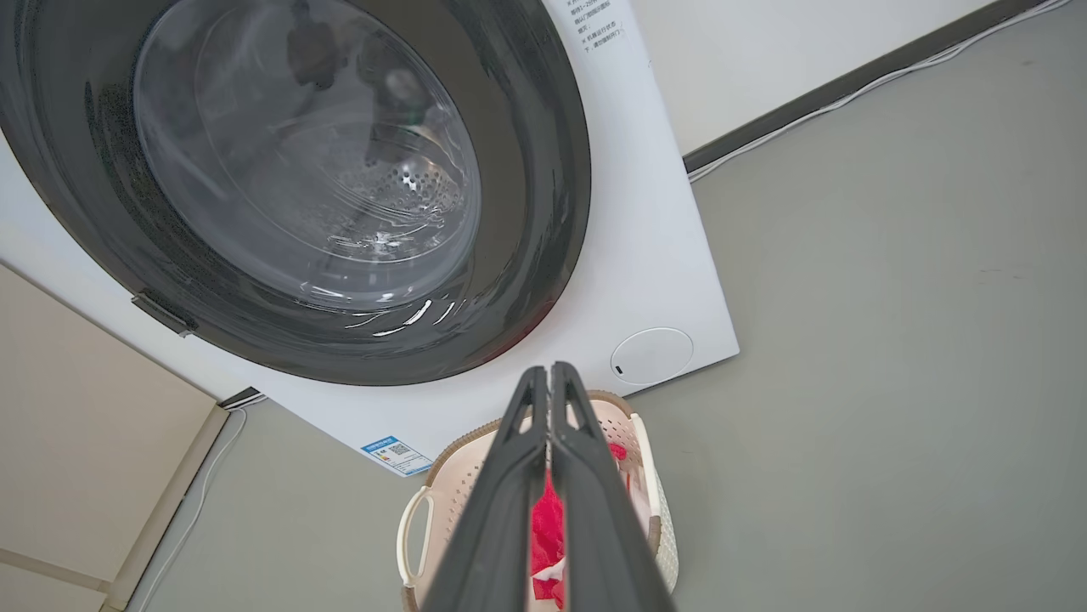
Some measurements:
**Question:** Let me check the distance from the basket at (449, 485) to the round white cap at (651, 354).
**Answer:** 33.2 centimetres

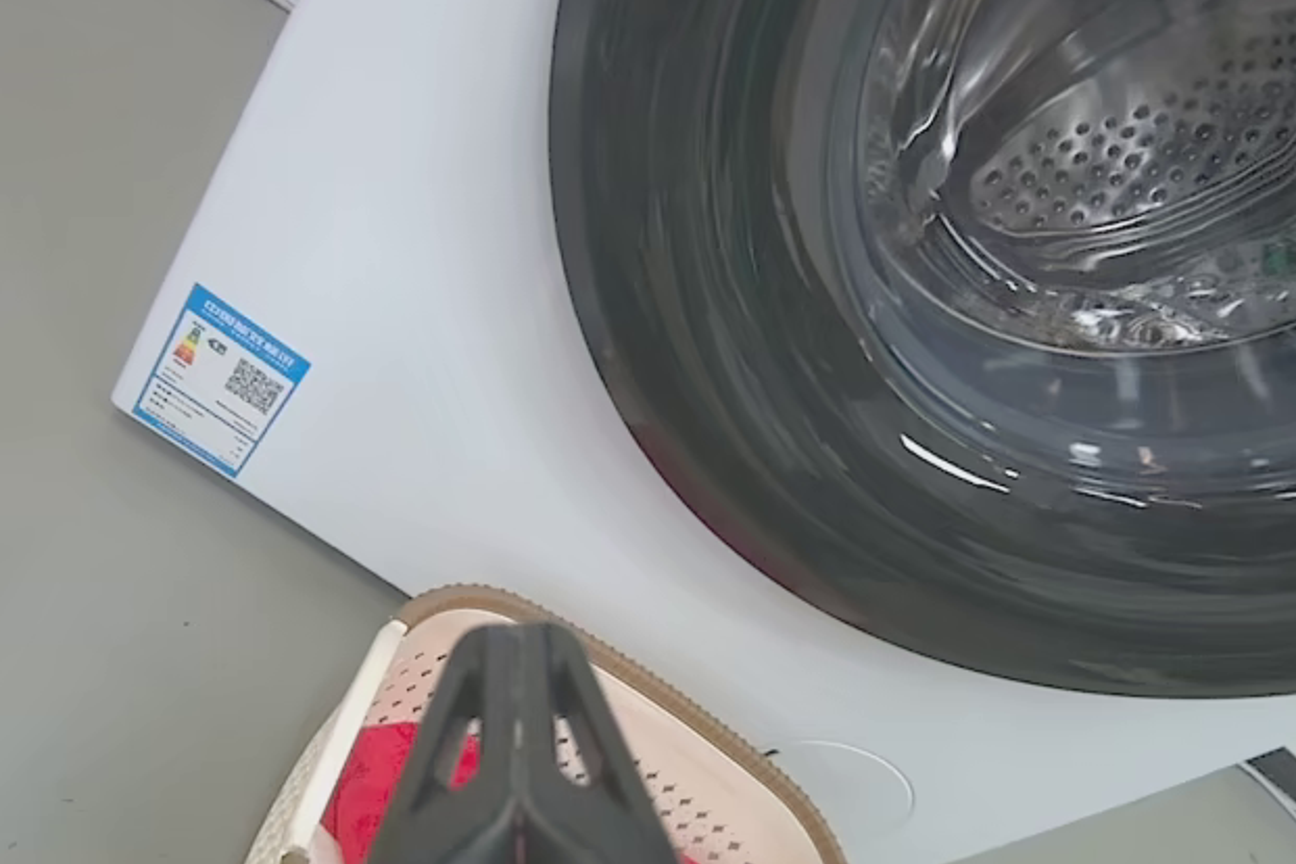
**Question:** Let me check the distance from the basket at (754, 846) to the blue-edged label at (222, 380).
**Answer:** 40.0 centimetres

